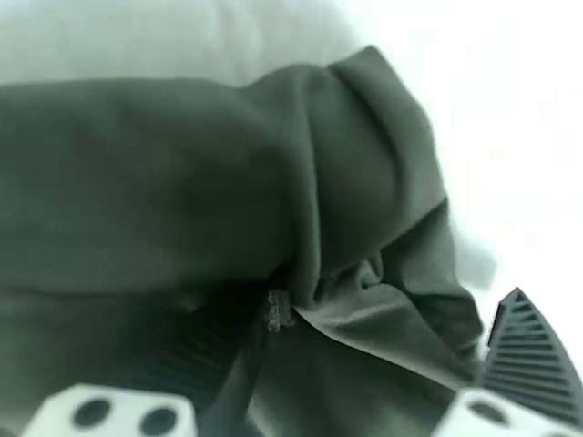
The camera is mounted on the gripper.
Say the depth of point 179,394.
1: 54 millimeters
2: 80 millimeters
Answer:
2: 80 millimeters
distance from camera to point 138,395?
1: 41 millimeters
2: 75 millimeters
3: 135 millimeters
Answer:
2: 75 millimeters
Which one is closer to the lens, point 250,296 or point 162,362, in this image?
1: point 162,362
2: point 250,296
Answer:
1: point 162,362
What's the depth of point 211,381 in this frame?
1: 291 millimeters
2: 84 millimeters
3: 157 millimeters
4: 45 millimeters
Answer:
2: 84 millimeters
Find the depth of point 215,312.
1: 106 millimeters
2: 49 millimeters
Answer:
1: 106 millimeters
